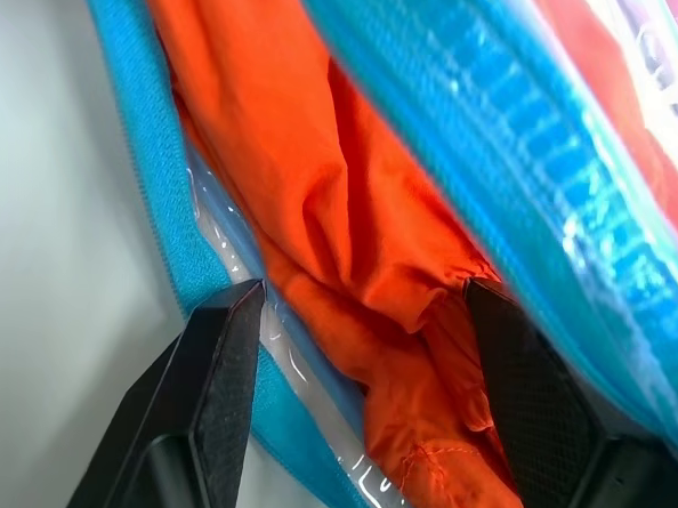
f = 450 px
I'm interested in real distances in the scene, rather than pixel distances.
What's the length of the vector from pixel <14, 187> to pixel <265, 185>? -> 2.0 inches
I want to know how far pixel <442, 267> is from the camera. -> 3.9 inches
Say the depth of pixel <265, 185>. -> 3.4 inches
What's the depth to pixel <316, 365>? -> 4.1 inches
